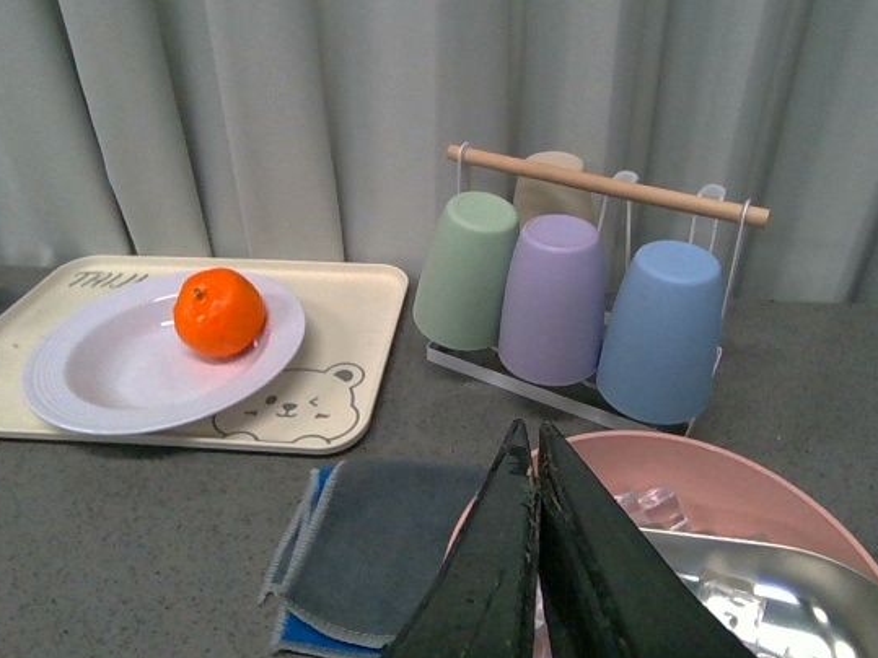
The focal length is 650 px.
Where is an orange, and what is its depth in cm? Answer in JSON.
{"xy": [220, 308], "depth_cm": 53.8}
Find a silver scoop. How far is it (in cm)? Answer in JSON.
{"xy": [828, 609], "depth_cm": 27.1}
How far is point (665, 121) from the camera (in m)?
0.629
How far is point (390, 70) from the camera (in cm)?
57.8
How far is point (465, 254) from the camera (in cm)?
46.2
